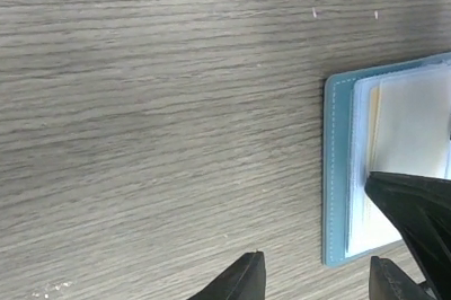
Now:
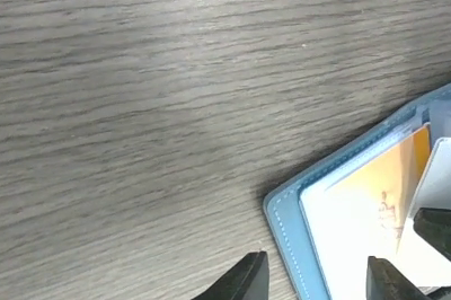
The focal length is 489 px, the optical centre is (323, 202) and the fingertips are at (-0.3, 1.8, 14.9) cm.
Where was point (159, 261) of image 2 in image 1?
[136, 246]
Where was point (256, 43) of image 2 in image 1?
[218, 62]
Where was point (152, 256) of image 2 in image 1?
[130, 242]
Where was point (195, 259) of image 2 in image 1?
[168, 248]
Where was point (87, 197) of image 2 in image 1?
[76, 185]
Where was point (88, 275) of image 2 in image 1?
[74, 255]
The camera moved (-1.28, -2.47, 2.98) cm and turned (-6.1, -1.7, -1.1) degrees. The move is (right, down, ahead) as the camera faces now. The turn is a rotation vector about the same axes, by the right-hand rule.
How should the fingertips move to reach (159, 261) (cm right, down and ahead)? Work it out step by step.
In image 1: (136, 246)
Lens distortion: small
Without the rotation = (136, 246) rotated by (6.1, 1.7, 1.1) degrees = (153, 190)
Parallax in y = 190 - 261 = -71 px
Pixels from centre = 190 - 202 = -12 px
Depth = (focal length * move down - pixels from centre * move ahead) / parallax = (489 * (-2.47) - (-12) * 2.98) / (-71) = (-1207.83 - (-35.76)) / (-71) = -1172.07 / (-71) = 16.5 cm
Right of the camera = (x - centre x) * depth / focal length = (159 - 323) * 16.5 / 489 = -5.5 cm
Down from the camera = (y - centre y) * depth / focal length = (261 - 202) * 16.5 / 489 = 2.0 cm
From the fingertips = (right, down, depth) - fingertips = (-5.5, 2.0, 16.5) - (-0.3, 1.8, 14.9) = (-5.2, 0.2, 1.6) cm
Between the fingers? no
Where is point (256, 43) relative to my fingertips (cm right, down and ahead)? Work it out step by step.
In image 1: (218, 62)
Lens distortion: small
Without the rotation = (218, 62) rotated by (6.1, 1.7, 1.1) degrees = (233, 3)
Parallax in y = 3 - 43 = -40 px
Pixels from centre = 3 - 202 = -199 px
Depth = (focal length * move down - pixels from centre * move ahead) / parallax = (489 * (-2.47) - (-199) * 2.98) / (-40) = (-1207.83 - (-593.02)) / (-40) = -614.81 / (-40) = 15.4 cm
Right of the camera = (x - centre x) * depth / focal length = (256 - 323) * 15.4 / 489 = -2.1 cm
Down from the camera = (y - centre y) * depth / focal length = (43 - 202) * 15.4 / 489 = -5.0 cm
From the fingertips = (right, down, depth) - fingertips = (-2.1, -5.0, 15.4) - (-0.3, 1.8, 14.9) = (-1.8, -6.8, 0.5) cm
Between the fingers? no
